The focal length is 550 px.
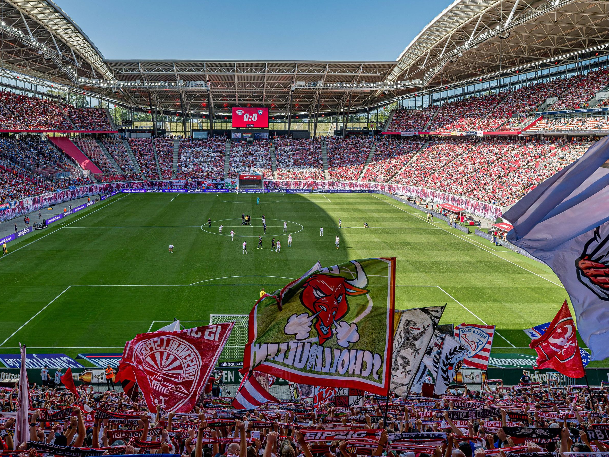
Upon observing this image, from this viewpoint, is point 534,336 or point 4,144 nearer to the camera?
point 534,336

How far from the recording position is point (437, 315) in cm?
1182

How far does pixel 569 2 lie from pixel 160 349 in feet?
133

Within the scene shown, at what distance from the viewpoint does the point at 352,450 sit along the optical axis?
6720mm

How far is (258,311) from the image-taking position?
959 centimetres

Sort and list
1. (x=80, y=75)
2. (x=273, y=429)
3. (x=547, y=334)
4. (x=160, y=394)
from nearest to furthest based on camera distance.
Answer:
(x=273, y=429)
(x=160, y=394)
(x=547, y=334)
(x=80, y=75)

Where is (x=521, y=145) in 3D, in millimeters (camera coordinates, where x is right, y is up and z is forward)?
(25519, 10048, 67442)

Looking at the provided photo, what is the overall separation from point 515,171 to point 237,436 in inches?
2293

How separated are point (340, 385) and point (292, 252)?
1203 inches

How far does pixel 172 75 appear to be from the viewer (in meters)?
74.9

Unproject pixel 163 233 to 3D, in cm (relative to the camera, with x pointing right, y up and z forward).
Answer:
(-1209, -38, 4531)

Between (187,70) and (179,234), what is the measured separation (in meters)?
36.1

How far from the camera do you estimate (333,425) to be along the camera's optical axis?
975 cm

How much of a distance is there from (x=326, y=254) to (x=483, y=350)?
71.5ft

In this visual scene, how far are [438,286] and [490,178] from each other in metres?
35.5

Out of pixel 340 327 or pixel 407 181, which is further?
pixel 407 181

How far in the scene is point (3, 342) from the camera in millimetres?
21611

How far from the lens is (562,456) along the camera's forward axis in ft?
13.4

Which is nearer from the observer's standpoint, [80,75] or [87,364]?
[87,364]

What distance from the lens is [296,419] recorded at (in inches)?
436

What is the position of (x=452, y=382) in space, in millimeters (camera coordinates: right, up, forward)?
(4528, -4789, 17655)

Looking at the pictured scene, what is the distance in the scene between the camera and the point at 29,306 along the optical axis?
26.0m

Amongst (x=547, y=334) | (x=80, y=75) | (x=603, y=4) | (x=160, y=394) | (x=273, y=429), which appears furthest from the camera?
(x=80, y=75)
